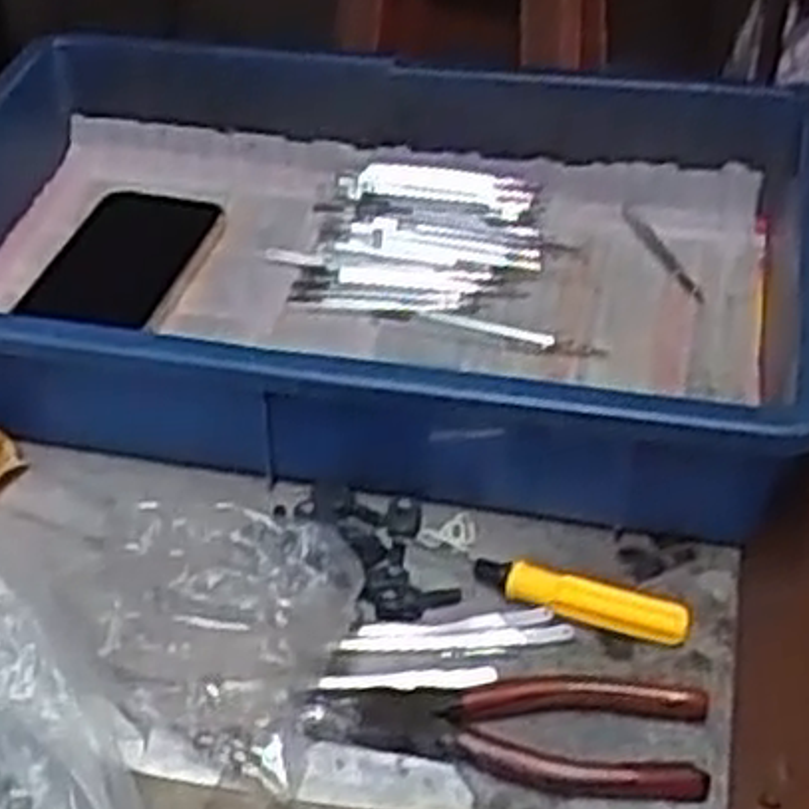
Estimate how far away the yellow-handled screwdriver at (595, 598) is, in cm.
56.9
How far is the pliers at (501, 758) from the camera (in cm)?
52.7
